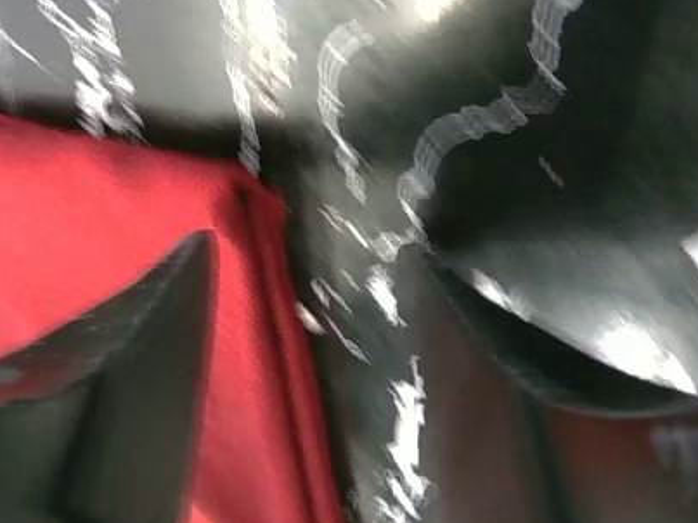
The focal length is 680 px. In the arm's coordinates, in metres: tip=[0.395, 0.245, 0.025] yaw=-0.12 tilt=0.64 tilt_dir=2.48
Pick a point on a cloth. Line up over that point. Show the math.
Cloth: pixel (9, 222)
Where the gripper would land: (338, 217)
Gap right in the picture: about -0.123 m
Gap up in the picture: about -0.042 m
Picture right, in the arm's axes = (cos(yaw), sin(yaw)) = (cos(-0.12), sin(-0.12)) = (0.993, -0.120)
Picture up, in the arm's axes = (-sin(yaw), cos(yaw)) = (0.120, 0.993)
Move = gap right * picture right + gap up * picture up = -0.123 * (0.993, -0.120) + (-0.042) * (0.120, 0.993) = (-0.127, -0.027) m
Target = tip + move = (0.395, 0.245) + (-0.127, -0.027) = (0.268, 0.218) m
Length of the move = sqrt((-0.127)^2 + (-0.027)^2) = 0.130 m
Lined up already (within 0.02 m)? 0.130 >= 0.02, so no
